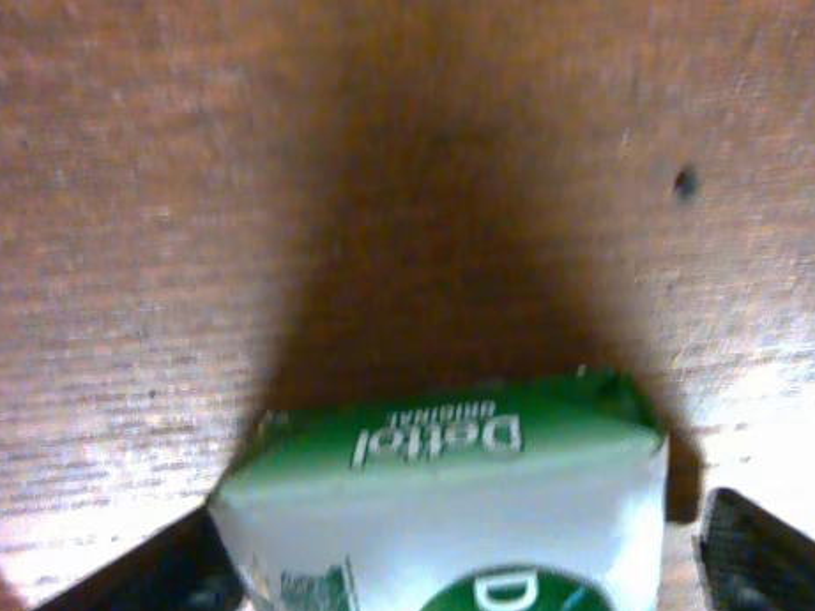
Expressed in the hand's own frame, the displacement to the green-and-white Dettol pack near x=441, y=514 is 0.3 cm to the left, 2.4 cm up and 2.3 cm back.
